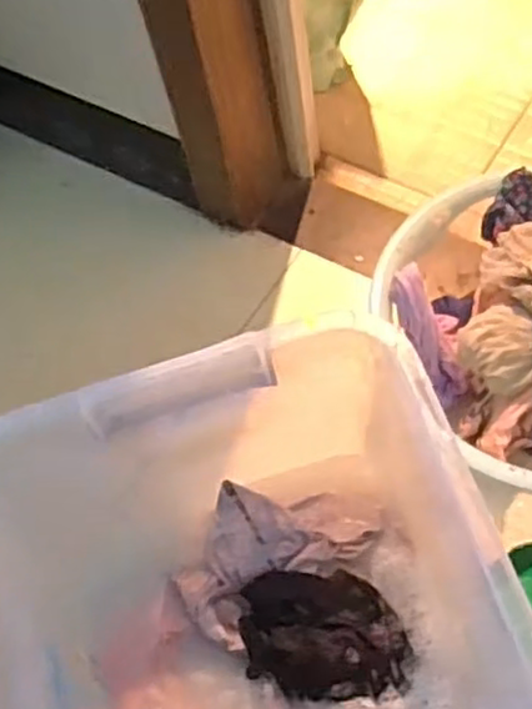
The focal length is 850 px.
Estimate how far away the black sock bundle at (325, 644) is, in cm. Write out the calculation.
Opposite edges: (239, 633), (407, 633)
Real span: about 13.9 cm
Apparent span = 407 - 239 = 168 px
Distance = focal length * real span / apparent span = 850 * 13.9 / 168 = 70.3 cm
